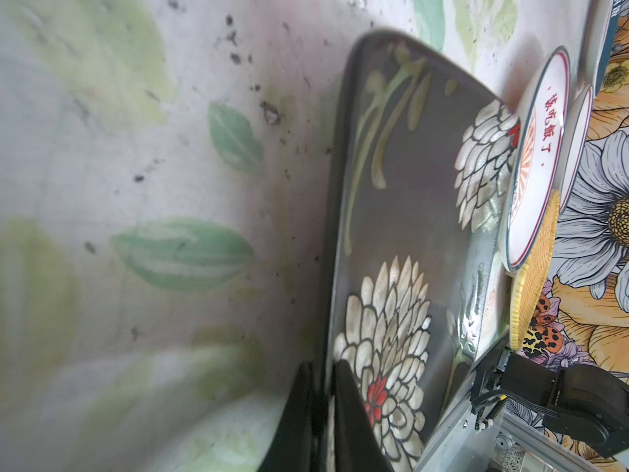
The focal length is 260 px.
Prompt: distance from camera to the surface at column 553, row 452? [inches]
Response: Around 24.3 in.

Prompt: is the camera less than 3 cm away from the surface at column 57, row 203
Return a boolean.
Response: False

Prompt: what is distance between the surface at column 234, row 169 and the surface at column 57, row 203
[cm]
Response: Around 3.8 cm.

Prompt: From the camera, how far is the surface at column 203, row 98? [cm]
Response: Around 6.9 cm.

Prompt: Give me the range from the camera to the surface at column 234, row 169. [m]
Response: Around 0.078 m.

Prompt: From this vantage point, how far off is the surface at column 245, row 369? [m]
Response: Around 0.095 m.

